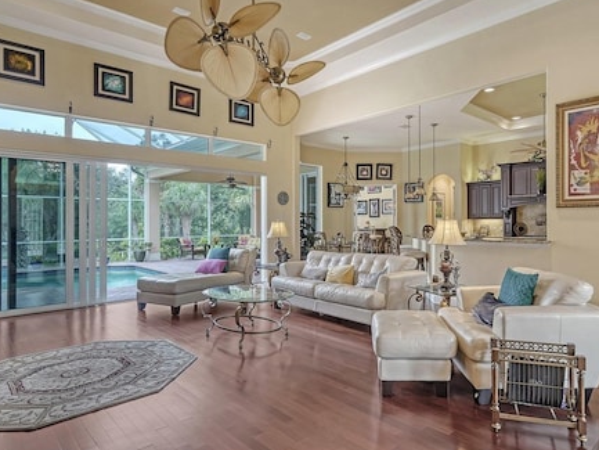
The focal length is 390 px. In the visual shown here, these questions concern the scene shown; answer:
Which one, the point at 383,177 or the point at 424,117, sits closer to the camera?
the point at 424,117

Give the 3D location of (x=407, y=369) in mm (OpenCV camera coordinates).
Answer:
(819, 1077, 2845)

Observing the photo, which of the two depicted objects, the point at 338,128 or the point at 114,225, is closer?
the point at 338,128

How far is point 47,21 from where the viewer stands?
5.90 meters

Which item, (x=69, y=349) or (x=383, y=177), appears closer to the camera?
(x=69, y=349)

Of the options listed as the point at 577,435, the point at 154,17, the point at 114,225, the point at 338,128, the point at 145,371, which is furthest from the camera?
the point at 114,225

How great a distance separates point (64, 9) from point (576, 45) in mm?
6688

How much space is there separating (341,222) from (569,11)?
7980 millimetres

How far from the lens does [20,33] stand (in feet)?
19.6

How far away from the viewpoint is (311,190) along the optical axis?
11.6 m

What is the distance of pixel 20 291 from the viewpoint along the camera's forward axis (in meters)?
6.39

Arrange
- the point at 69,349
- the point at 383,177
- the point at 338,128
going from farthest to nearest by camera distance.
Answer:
1. the point at 383,177
2. the point at 338,128
3. the point at 69,349

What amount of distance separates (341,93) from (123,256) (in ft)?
32.2

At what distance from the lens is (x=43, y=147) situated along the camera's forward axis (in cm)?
617

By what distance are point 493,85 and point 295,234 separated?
5149 mm

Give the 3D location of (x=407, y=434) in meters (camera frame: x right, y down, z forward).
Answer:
(0.68, 1.29, 2.36)

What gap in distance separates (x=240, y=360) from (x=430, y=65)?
5.03 meters

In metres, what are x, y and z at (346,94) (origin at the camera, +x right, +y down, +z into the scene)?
(0.95, -2.54, 7.45)

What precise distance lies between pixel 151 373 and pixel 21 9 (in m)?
5.09

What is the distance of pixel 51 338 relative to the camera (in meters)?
4.94

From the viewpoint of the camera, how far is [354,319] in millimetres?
4820

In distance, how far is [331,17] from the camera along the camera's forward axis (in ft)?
18.2

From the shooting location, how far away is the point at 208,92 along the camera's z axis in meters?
7.63
